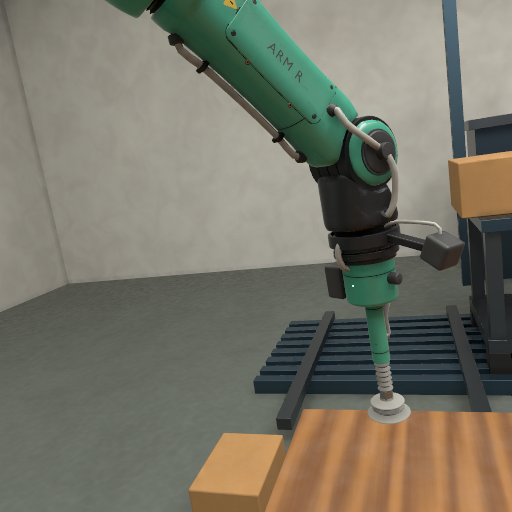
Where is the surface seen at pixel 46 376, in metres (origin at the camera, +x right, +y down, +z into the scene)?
(-1.542, 0.887, 3.469)

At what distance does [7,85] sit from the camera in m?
6.20

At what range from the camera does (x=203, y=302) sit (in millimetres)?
4821

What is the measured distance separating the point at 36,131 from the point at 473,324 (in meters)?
6.06

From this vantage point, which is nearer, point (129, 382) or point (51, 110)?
point (129, 382)

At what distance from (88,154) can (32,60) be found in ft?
4.72

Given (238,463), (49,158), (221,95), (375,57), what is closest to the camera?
(238,463)

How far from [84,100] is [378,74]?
3752 mm

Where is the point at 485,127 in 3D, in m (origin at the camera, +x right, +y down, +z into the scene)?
(1.869, -1.046, 3.838)

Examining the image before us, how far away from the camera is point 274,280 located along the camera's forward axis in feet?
17.32

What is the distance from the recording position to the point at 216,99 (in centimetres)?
569.1

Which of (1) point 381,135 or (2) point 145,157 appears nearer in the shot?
(1) point 381,135

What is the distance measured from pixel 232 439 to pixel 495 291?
1.46 metres

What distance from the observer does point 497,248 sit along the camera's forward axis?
2274mm

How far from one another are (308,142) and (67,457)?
96.32 inches

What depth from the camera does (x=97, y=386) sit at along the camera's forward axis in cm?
315.4

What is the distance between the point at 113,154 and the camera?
6.26 metres

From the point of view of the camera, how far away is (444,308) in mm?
3611

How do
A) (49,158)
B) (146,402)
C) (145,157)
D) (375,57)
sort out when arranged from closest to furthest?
(146,402), (375,57), (145,157), (49,158)

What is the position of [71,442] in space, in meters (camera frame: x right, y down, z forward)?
(-0.975, 0.986, 2.492)

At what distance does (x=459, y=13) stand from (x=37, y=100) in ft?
17.40

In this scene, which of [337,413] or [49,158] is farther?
[49,158]

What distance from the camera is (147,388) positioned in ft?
9.86
